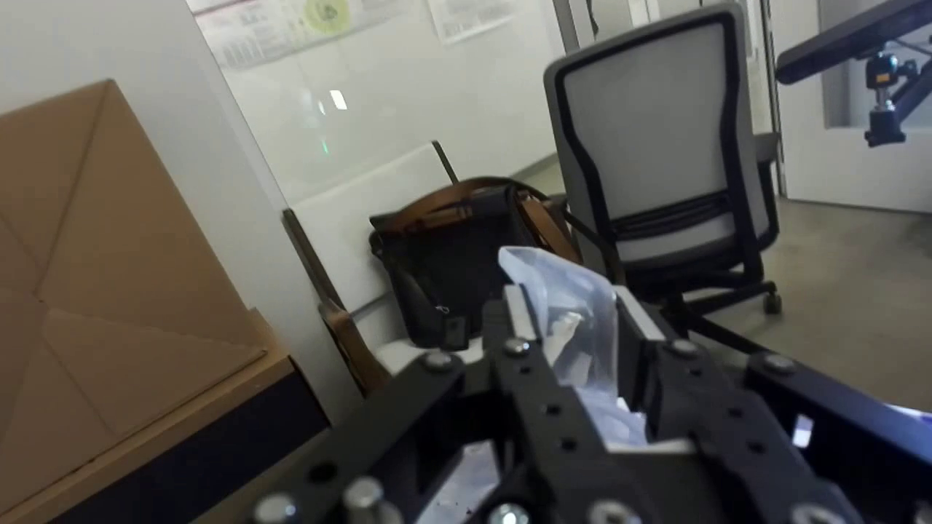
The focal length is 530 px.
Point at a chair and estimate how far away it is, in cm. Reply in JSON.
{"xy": [655, 137], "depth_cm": 122.6}
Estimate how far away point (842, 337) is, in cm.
167.2
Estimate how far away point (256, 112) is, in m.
1.813
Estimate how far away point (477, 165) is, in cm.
223.5
